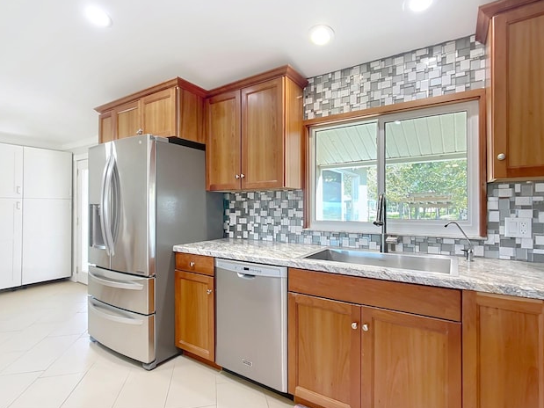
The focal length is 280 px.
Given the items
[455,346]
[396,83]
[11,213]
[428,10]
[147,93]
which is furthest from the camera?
[11,213]

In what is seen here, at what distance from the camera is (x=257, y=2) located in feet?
4.91

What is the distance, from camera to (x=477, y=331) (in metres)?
1.20

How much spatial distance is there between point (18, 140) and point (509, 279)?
594 centimetres

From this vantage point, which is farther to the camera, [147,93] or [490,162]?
[147,93]

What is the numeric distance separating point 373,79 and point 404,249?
126 cm

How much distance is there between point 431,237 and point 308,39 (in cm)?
154

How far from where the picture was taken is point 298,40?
1.82 metres

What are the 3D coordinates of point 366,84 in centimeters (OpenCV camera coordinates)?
(71, -90, 209)

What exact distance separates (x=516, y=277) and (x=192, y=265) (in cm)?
191

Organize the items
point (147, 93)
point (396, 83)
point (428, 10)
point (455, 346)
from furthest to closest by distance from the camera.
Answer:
1. point (147, 93)
2. point (396, 83)
3. point (428, 10)
4. point (455, 346)

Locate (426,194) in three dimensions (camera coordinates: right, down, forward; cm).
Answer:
(109, -7, 194)

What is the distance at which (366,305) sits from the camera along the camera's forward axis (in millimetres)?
1432

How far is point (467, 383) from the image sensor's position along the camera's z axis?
1.21 meters

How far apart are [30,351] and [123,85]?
95.6 inches

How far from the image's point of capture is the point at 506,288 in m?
1.14

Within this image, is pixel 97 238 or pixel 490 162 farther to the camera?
pixel 97 238

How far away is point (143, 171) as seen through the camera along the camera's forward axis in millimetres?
2099

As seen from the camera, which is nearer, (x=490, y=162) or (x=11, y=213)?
(x=490, y=162)

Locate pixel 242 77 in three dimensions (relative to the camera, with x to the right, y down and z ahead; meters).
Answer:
(-0.25, -1.07, 2.36)

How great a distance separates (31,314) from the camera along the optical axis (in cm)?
319

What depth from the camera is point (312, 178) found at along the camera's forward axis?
2.36 meters

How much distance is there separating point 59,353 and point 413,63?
355 cm
